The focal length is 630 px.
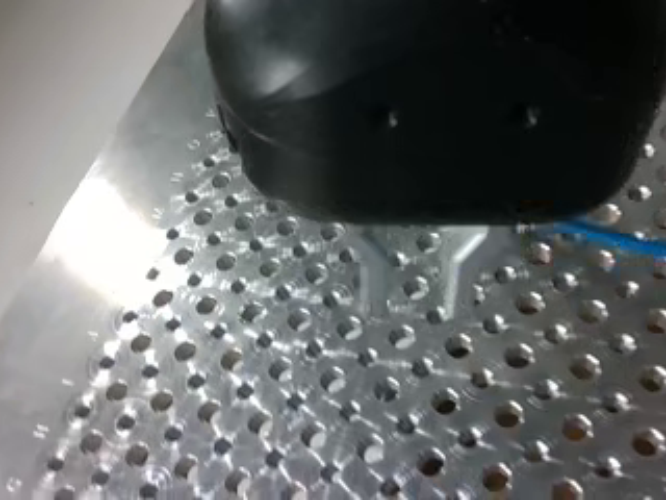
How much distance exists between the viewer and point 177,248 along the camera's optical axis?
0.270 metres

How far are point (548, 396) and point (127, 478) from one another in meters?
0.144

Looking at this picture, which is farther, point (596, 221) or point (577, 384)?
point (596, 221)

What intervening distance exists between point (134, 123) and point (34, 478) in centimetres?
17.0

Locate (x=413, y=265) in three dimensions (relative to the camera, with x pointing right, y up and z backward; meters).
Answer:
(0.030, -0.006, -0.234)

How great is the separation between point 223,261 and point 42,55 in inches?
66.89

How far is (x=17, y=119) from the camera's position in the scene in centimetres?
160.2

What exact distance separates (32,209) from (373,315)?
1372 millimetres

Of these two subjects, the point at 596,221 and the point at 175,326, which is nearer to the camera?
the point at 596,221

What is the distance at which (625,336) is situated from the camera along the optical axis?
0.654ft

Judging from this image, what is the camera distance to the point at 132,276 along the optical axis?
268mm

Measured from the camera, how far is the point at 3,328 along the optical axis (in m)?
0.272

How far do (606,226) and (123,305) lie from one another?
7.43 inches

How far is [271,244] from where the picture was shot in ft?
0.851

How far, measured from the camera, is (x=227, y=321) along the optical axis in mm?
244

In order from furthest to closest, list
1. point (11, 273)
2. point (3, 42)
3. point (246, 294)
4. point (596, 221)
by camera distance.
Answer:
point (3, 42), point (11, 273), point (246, 294), point (596, 221)

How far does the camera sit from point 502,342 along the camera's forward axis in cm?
20.9

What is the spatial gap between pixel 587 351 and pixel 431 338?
0.167ft

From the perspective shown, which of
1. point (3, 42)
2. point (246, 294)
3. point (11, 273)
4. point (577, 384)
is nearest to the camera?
point (577, 384)

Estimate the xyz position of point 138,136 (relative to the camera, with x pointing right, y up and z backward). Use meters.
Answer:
(-0.094, 0.055, -0.316)

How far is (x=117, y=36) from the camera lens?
167.2 centimetres

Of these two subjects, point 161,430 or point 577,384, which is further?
point 161,430

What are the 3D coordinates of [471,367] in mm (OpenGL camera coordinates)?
(46, -39, -207)
